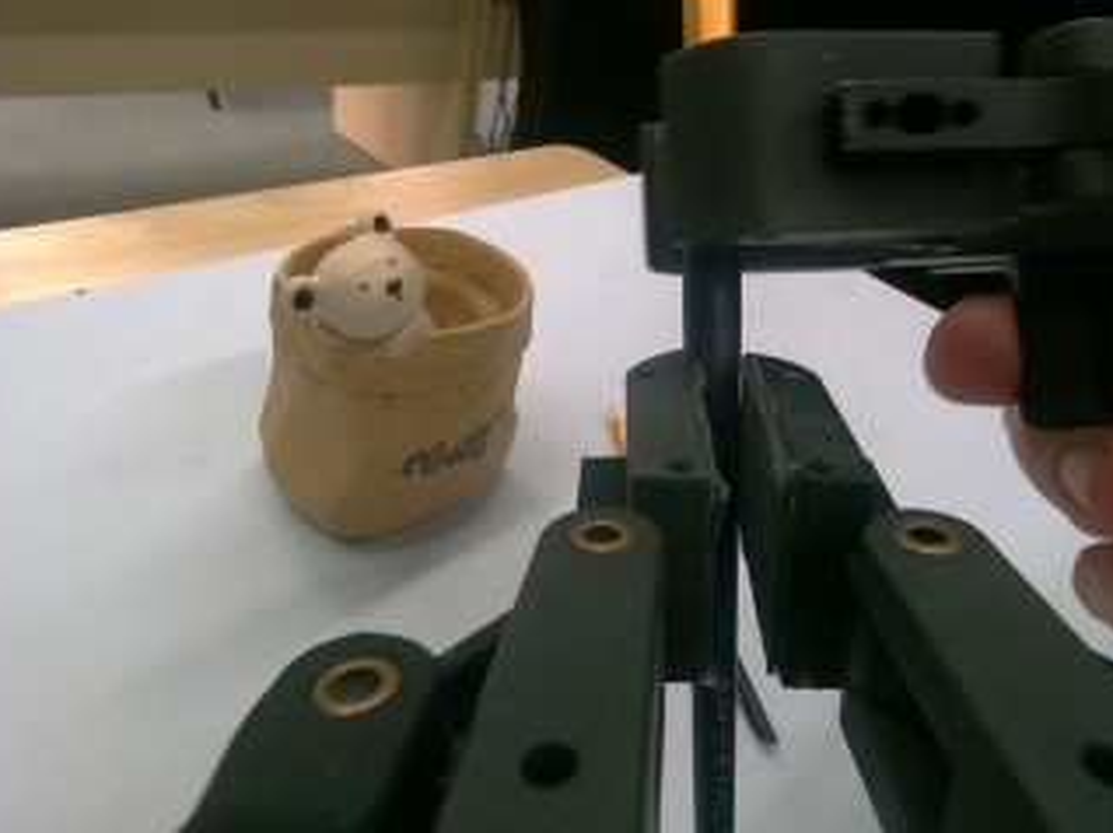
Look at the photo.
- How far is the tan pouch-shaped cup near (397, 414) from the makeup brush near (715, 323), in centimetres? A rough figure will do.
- 15 centimetres.
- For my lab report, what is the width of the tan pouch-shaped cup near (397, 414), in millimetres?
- 72 millimetres.
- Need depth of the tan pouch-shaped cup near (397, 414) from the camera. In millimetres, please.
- 219 millimetres.
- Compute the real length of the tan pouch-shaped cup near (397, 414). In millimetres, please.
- 103 millimetres.
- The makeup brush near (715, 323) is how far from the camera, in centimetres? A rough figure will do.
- 9 centimetres.
